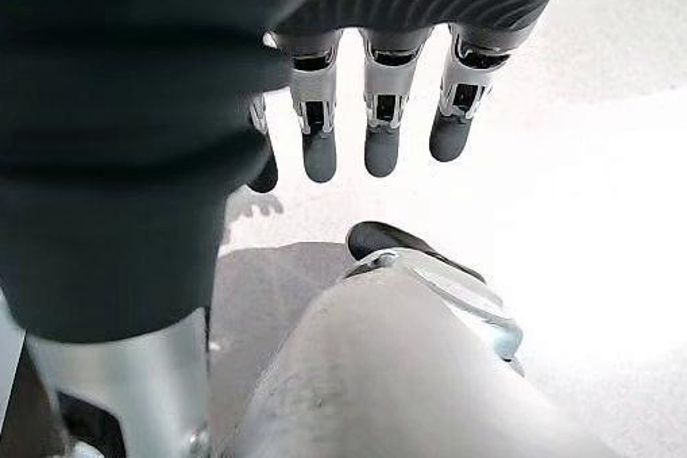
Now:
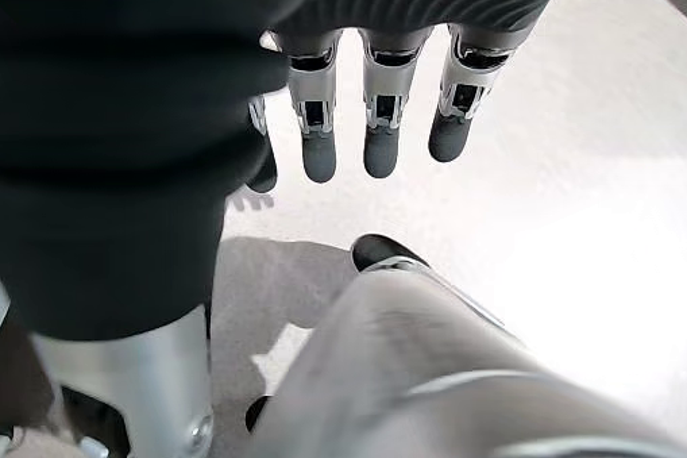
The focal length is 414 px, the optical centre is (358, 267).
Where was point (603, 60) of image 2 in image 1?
[570, 0]
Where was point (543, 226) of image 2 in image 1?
[535, 182]
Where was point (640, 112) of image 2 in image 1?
[616, 48]
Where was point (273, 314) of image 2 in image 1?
[277, 314]
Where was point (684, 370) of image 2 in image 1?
out of view
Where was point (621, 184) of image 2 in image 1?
[608, 125]
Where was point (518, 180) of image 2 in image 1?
[502, 140]
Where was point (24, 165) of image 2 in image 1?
on the gripper
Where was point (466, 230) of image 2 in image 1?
[457, 200]
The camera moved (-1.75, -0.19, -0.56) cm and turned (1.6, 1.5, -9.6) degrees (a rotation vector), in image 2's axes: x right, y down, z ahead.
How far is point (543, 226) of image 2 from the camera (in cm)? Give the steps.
In image 1: (535, 182)
Lens distortion: small
With the camera's turn undone = (535, 182) rotated by (-1.6, -1.5, 9.6) degrees = (532, 224)
Shift in x = 532 - 543 = -11 px
Pixels from centre = 532 - 358 = 174 px
Depth = (focal length * move right - pixels from centre * move ahead) / shift = (414 * (-1.75) - 174 * (-0.56)) / (-11) = (-724.5 - (-97.44)) / (-11) = -627.06 / (-11) = 57.0 cm
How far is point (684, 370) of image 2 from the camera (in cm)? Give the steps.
In image 1: out of view, so can't triangulate
Depth by eye: about 55.3 cm
